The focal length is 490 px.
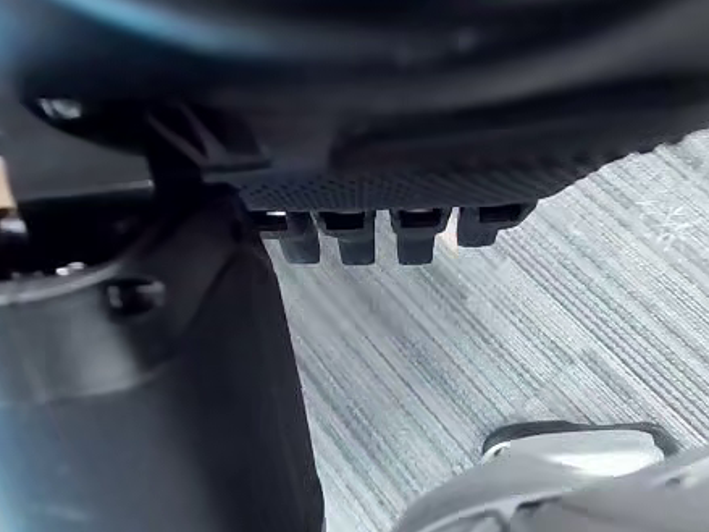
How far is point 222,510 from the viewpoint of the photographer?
0.04 m

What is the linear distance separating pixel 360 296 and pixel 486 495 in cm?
48.6

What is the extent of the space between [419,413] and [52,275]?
58.6 cm

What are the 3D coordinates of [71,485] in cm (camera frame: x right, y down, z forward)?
(-2.3, 1.8, 3.9)

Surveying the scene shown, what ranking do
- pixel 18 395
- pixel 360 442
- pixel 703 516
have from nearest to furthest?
pixel 18 395 → pixel 703 516 → pixel 360 442

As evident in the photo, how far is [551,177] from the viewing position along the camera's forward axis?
0.07 metres

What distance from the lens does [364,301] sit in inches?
25.41

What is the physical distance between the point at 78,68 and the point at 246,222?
0.068 feet

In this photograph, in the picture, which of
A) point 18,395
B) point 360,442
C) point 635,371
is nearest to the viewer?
point 18,395

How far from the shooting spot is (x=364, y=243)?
12.5 centimetres

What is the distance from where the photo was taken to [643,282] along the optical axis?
522mm

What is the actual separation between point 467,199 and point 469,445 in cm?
54.3

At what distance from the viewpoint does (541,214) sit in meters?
0.58

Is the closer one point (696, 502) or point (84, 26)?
point (84, 26)

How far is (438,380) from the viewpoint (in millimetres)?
585

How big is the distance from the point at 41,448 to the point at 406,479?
599 mm

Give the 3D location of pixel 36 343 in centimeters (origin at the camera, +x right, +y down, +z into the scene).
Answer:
(-2.4, 0.6, 3.6)

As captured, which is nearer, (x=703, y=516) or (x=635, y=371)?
(x=703, y=516)

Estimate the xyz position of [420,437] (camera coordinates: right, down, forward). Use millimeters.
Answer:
(82, 211, 579)

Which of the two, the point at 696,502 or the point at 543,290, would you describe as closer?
the point at 696,502

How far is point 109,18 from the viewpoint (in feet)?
0.13

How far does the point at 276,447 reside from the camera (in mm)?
53
